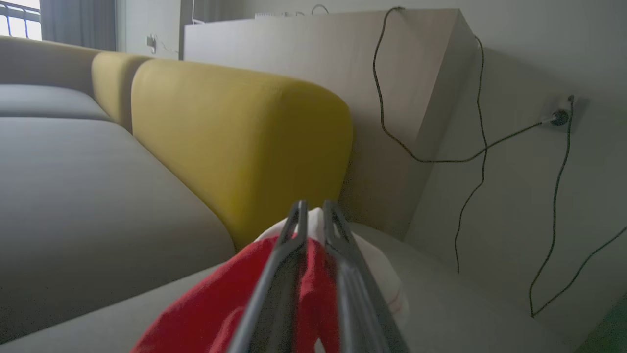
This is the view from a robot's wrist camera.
Q1. Range to the yellow backrest near (235, 142)? Give it in cm.
A1. Relative to the camera, the yellow backrest near (235, 142) sits at a depth of 55.0 cm.

Q2. Does the spot at (242, 225) sit beyond the 40 cm mark from the camera? True or false?
A2. true

Q3. Measure the yellow backrest near (235, 142) to the spot at (517, 144), straight line. Give it in cm.
A3. The real-world distance between the yellow backrest near (235, 142) and the spot at (517, 144) is approximately 73.5 cm.

Q4. Which sits in front relative to the camera, the spot at (79, 224) or the spot at (469, 113)?
A4. Of the spot at (79, 224) and the spot at (469, 113), the one in front from the camera's view is the spot at (79, 224).

Q5. What's the spatial distance between the spot at (485, 65) and the spot at (242, 225)? Give it in cm.
A5. The spot at (485, 65) and the spot at (242, 225) are 79.6 cm apart.

Q6. Could you work out the distance between the spot at (469, 113) and the spot at (478, 241)? Give it in cm.
A6. The distance from the spot at (469, 113) to the spot at (478, 241) is 38.6 cm.

Q7. From the camera's point of view, is the spot at (517, 144) or the spot at (461, 238) farther away?
A7. Of the spot at (461, 238) and the spot at (517, 144), the more distant from the viewpoint is the spot at (461, 238).

